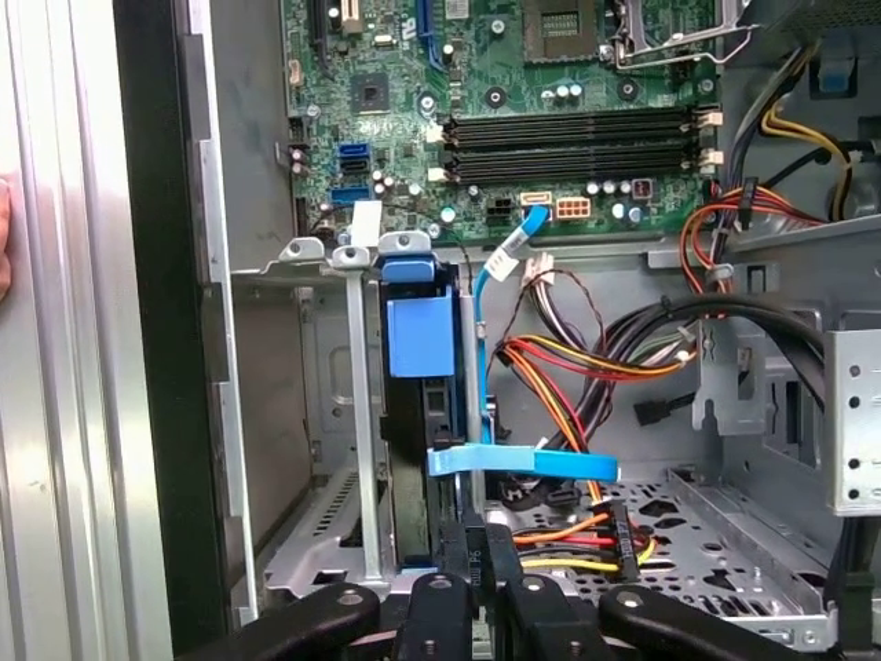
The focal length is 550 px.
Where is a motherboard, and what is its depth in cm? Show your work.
Location: (463, 113)
Opposite edges: (289, 122), (717, 122)
Size in the image = 717 - 289 = 428 px
Real size ≈ 23.2 cm
Distance = focal length × real size / size in the image = 550 × 23.2 / 428 = 29.8 cm
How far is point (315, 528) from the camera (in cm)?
24.0
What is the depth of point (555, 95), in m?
0.305
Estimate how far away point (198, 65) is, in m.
0.165
